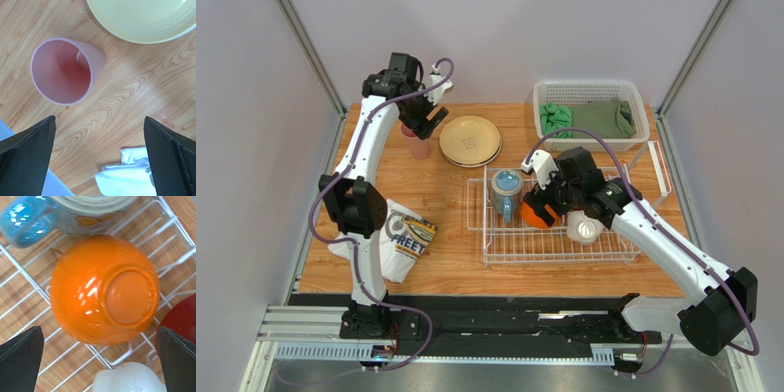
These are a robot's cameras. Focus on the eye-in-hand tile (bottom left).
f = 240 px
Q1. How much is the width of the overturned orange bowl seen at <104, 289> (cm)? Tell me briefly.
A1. Approximately 10 cm.

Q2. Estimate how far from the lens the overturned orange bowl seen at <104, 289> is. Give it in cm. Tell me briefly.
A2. Around 19 cm.

